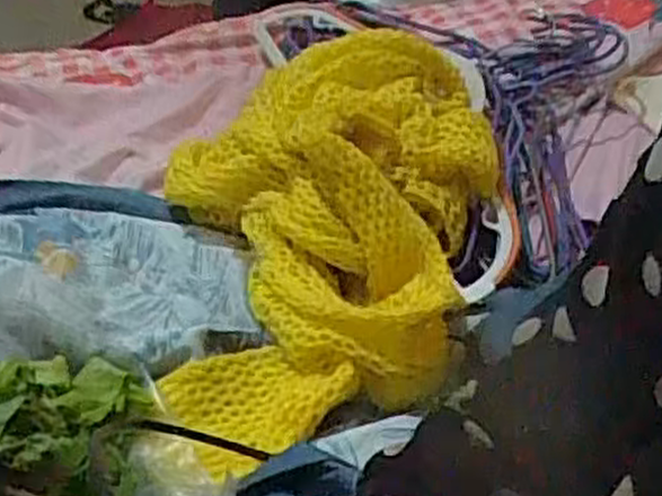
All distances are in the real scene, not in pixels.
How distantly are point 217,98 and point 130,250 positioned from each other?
22.2 centimetres

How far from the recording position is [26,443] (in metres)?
0.393

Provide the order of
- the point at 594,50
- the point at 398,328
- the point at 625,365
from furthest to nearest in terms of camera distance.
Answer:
the point at 594,50 → the point at 398,328 → the point at 625,365

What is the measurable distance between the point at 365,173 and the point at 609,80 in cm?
31.4

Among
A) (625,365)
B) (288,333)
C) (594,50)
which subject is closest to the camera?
(625,365)

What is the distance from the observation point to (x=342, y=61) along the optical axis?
0.645m

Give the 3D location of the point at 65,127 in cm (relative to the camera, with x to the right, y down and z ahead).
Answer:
(-22.7, -10.3, 76.2)

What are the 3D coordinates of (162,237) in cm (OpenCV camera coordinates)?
(-11.8, -0.8, 62.2)

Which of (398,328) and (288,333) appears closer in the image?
(398,328)

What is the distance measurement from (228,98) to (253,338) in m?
0.307

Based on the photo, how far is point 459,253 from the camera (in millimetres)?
590

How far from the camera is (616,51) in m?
0.773

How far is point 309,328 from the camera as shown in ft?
1.685

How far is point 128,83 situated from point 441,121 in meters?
0.346

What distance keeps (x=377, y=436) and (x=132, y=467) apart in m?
0.129

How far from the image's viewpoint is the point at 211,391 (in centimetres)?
50.1

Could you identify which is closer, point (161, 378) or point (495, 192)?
point (161, 378)

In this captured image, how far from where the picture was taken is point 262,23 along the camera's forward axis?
2.861ft

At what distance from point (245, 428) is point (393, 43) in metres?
0.329

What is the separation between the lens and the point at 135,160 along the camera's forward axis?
70.6 centimetres

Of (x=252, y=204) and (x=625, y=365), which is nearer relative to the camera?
(x=625, y=365)

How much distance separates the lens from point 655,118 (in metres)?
0.731

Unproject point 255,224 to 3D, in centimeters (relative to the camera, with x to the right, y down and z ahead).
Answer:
(-5.0, -1.5, 59.0)
